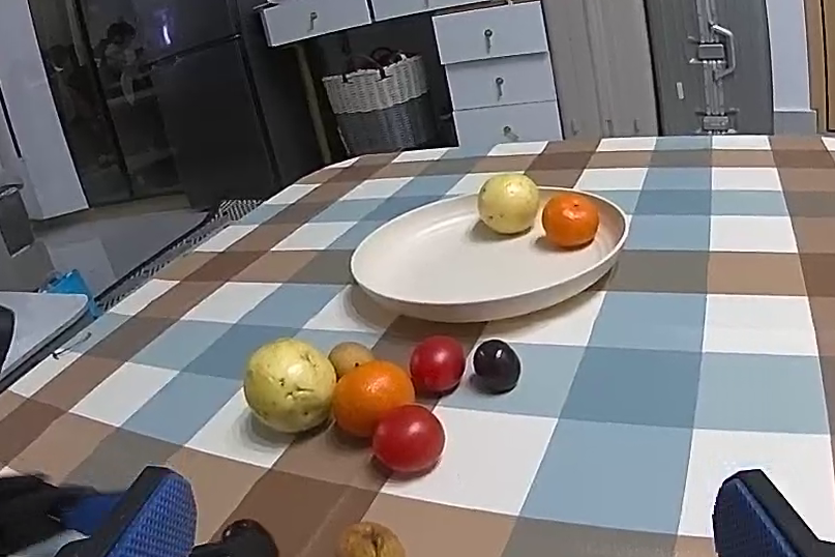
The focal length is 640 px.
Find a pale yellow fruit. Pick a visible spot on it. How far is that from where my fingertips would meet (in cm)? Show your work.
Where the fingertips would meet: at (459, 474), depth ≈ 12.9 cm
Pale yellow fruit: at (289, 384), depth ≈ 30.9 cm
Ahead = object depth − fingertip depth = 30.9 − 12.9 = 18.0 cm
Right of the fingertips ≈ -8.3 cm
Down from the fingertips ≈ 0.6 cm
Total distance = √(ahead² + right² + down²) = √(18.0² + (-8.3)² + 0.6²) = 19.8 cm
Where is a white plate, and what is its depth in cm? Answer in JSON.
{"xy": [433, 262], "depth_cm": 48.7}
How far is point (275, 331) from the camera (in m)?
0.44
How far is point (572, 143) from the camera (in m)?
0.74
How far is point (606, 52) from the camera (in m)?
1.82
